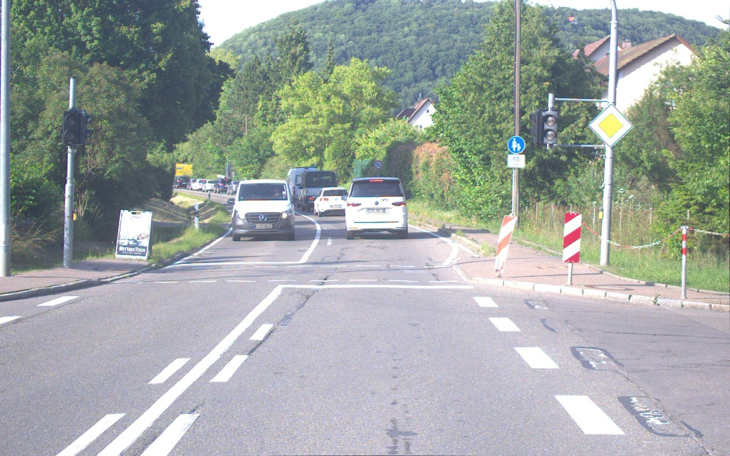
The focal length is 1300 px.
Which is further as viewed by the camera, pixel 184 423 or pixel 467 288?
pixel 467 288

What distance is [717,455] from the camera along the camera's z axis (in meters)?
7.65

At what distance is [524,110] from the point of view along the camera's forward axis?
47.0 metres

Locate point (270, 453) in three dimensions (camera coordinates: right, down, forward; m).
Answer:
(-0.54, 1.33, 7.59)

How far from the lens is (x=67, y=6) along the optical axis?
62.2 metres

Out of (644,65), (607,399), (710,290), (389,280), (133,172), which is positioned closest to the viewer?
(607,399)

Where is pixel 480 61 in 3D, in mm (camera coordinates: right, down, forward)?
(4506, -6168, 50048)

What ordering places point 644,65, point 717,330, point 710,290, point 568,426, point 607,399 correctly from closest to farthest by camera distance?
point 568,426 → point 607,399 → point 717,330 → point 710,290 → point 644,65

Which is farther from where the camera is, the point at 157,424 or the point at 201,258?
the point at 201,258

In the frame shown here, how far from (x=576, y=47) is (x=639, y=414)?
37.7m

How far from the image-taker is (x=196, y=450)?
770 cm

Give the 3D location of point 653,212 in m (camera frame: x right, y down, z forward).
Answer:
(7.59, -0.28, 34.01)

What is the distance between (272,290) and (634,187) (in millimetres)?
19863

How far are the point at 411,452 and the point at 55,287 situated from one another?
13.1 metres

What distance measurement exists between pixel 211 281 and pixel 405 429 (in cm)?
1408

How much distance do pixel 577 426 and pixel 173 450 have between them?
2634 mm

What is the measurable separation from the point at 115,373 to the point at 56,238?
73.7 ft

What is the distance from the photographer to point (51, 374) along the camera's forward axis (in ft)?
36.6

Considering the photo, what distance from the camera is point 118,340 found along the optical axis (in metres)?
13.6

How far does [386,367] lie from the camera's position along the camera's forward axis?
1133cm

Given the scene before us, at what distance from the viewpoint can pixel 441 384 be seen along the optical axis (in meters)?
10.4

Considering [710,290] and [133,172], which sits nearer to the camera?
[710,290]

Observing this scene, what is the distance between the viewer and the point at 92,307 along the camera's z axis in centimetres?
1742
